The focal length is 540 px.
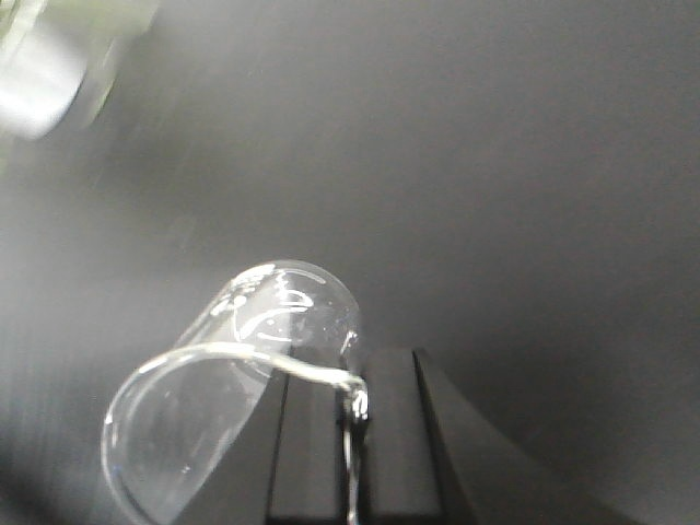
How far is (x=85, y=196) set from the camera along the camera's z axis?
562 millimetres

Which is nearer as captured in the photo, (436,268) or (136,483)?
(136,483)

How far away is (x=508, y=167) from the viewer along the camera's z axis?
1.377ft

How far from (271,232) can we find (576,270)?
0.205 metres

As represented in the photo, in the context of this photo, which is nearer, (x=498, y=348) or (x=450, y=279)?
(x=498, y=348)

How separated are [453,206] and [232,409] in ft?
0.969

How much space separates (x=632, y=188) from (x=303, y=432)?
0.348m

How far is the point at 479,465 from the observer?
0.239 feet

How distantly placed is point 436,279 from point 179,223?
0.701ft

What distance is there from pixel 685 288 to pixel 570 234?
7.6 centimetres

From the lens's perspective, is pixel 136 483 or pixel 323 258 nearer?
pixel 136 483

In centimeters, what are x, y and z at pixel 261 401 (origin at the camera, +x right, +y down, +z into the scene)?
(-1.5, 2.7, 9.5)

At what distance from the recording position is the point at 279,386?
99 millimetres

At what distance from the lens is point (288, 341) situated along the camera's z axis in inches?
6.25

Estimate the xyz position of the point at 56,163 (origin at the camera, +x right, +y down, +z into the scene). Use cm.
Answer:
(-33.2, -9.3, 62.2)

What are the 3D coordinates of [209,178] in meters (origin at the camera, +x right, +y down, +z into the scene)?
(-0.118, -0.056, 0.462)

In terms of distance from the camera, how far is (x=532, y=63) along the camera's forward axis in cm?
45.6

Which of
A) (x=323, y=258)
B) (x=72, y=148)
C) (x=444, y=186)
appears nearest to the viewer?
(x=323, y=258)

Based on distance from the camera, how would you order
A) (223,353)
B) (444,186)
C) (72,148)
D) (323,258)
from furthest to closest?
(72,148) → (444,186) → (323,258) → (223,353)

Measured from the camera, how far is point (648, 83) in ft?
1.301

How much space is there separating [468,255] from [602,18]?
0.229 meters

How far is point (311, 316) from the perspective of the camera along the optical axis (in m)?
0.219

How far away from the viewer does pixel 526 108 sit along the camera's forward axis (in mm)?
437
